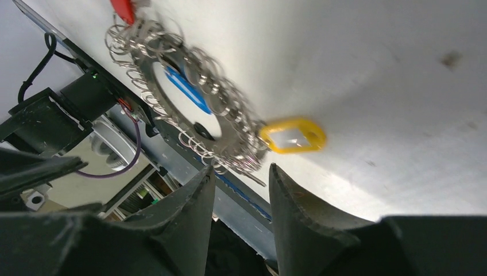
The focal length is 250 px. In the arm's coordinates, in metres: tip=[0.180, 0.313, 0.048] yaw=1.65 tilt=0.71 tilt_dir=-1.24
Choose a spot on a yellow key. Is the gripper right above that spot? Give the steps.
Yellow key: pixel (294, 135)
Spot straight below the gripper: (270, 138)
Gap right in the image: about 0.014 m
Gap up in the image: about 0.016 m
Image right, in the arm's axes = (cos(yaw), sin(yaw)) = (cos(1.65), sin(1.65)) = (-0.079, 0.997)
Image up, in the arm's axes = (-sin(yaw), cos(yaw)) = (-0.997, -0.079)
Move = gap right * image right + gap up * image up = 0.014 * (-0.079, 0.997) + 0.016 * (-0.997, -0.079) = (-0.017, 0.013) m
New position = tip + move = (0.180, 0.313) + (-0.017, 0.013) = (0.163, 0.326) m
Length of the move = sqrt((-0.017)^2 + 0.013^2) = 0.021 m
Lined up (within 0.02 m)? 0.021 >= 0.02, so no
